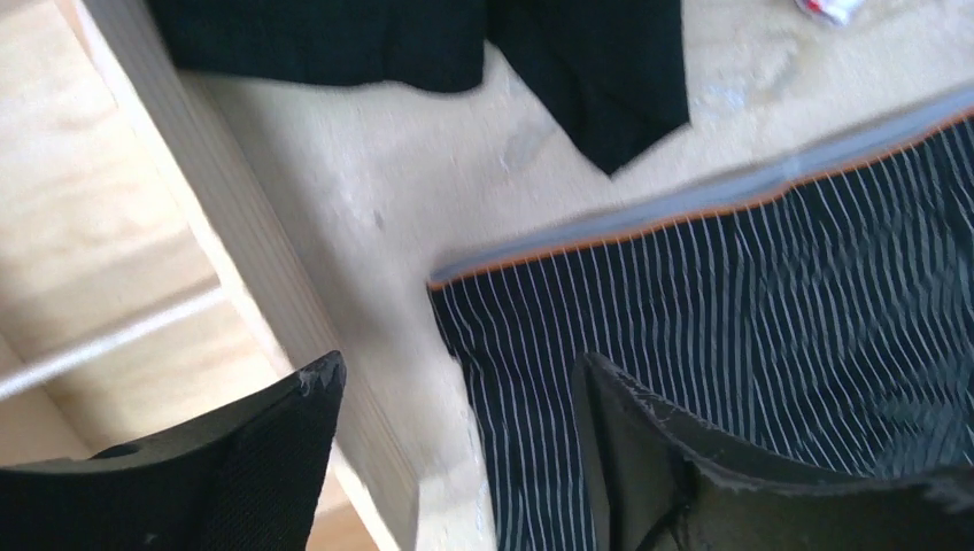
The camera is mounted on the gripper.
[INFO] the striped cloth seen at (779, 307) separation from fingertips: 6 inches
